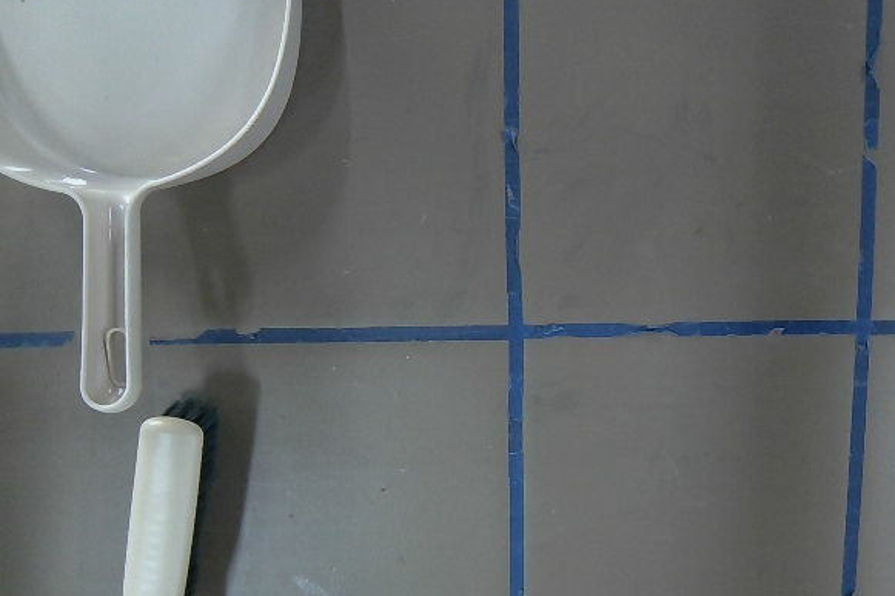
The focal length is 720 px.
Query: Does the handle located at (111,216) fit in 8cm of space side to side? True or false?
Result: true
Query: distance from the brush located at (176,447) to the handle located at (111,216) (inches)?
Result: around 5.6in
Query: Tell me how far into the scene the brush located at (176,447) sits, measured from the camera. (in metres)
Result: around 0.443m
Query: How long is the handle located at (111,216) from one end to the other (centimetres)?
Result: around 12.4cm
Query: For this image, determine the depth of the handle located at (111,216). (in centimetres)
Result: around 41.0cm
